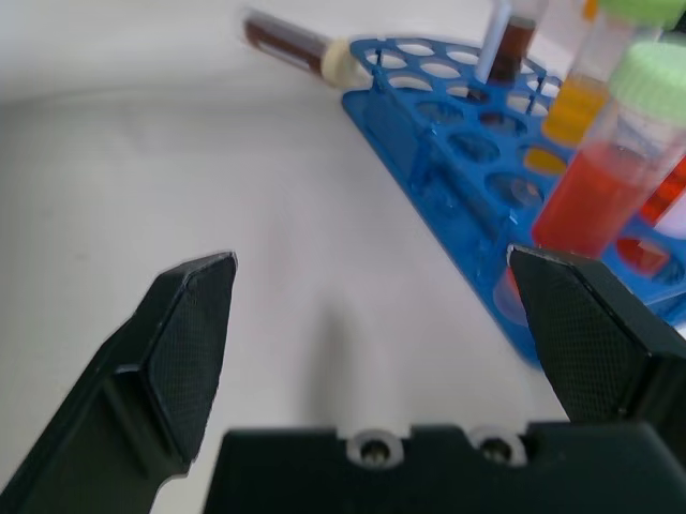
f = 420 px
Query: distance from camera to the dark tube at <295, 46>? I need it in inches.
Result: 12.9 inches
Query: distance from camera to the spot at pixel <629, 368>? I need it in inches.
Result: 2.5 inches
Query: distance from camera to the spot at pixel <278, 339>? I need it in inches.
Result: 6.8 inches
Query: distance from camera to the spot at pixel <157, 318>? I need it in inches.
Result: 2.6 inches
